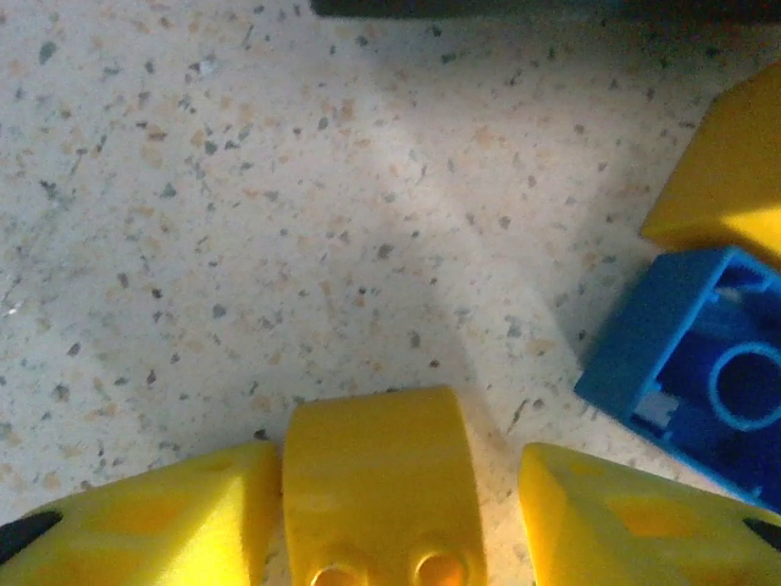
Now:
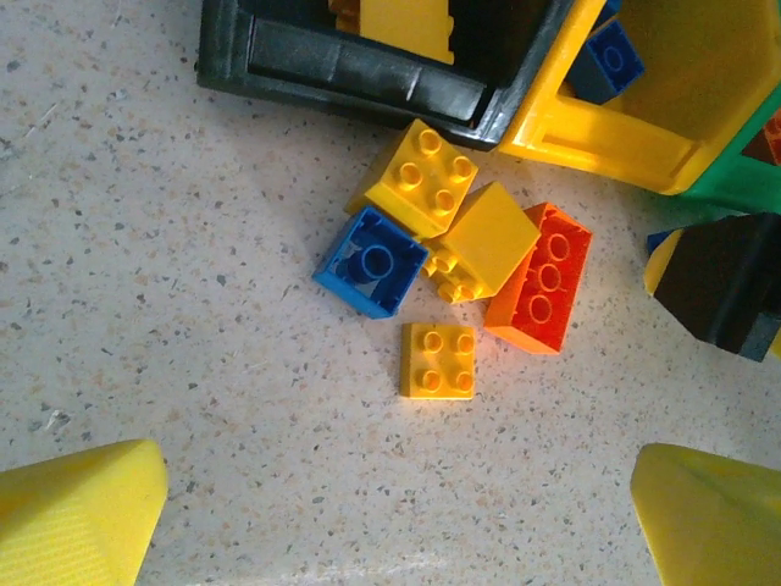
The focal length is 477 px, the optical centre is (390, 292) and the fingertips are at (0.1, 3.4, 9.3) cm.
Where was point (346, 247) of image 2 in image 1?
[676, 345]
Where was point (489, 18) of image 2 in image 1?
out of view
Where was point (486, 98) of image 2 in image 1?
out of view
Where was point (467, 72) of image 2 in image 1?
out of view
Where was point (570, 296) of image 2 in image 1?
out of view
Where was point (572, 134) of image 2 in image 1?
out of view
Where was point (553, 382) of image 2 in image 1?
out of view
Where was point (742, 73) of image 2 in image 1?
out of view
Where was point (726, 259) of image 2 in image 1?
out of view
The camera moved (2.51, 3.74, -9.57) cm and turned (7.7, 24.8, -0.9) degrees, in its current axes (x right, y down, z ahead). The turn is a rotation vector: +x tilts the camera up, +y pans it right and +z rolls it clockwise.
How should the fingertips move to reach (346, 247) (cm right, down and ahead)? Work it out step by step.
Match in image 1: (676, 345)
Lens distortion: small
With the camera's turn undone = (676, 345) rotated by (-7.7, -24.8, 0.9) degrees = (443, 403)
Shift in y = 403 − 247 = 156 px
Pixels from centre = 403 − 292 = 111 px
Depth = (focal length × move down − pixels from centre × move ahead) ÷ shift = (477 × 3.74 − 111 × (-9.57)) ÷ 156 = (1783.98 − (-1062.27)) ÷ 156 = 2846.25 ÷ 156 = 18.2 cm
Right of the camera = (x − centre x) × depth ÷ focal length = (346 − 390) × 18.2 ÷ 477 = -1.7 cm
Down from the camera = (y − centre y) × depth ÷ focal length = (247 − 292) × 18.2 ÷ 477 = -1.7 cm
Offset = (right, down, depth) − fingertips = (-1.7, -1.7, 18.2) − (0.1, 3.4, 9.3) = (-1.8, -5.1, 8.9) cm
Between the fingers? no
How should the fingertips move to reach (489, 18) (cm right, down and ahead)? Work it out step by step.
Match in image 1: out of view, so can't triangulate
Estimated depth ≈ 19.7 cm
Right of the camera = (x − centre x) × depth ÷ focal length = (489 − 390) × 19.7 ÷ 477 = 4.1 cm
Down from the camera = (y − centre y) × depth ÷ focal length = (18 − 292) × 19.7 ÷ 477 = -11.3 cm
Offset = (right, down, depth) − fingertips = (4.1, -11.3, 19.7) − (0.1, 3.4, 9.3) = (4.0, -14.7, 10.4) cm
Between the fingers? no
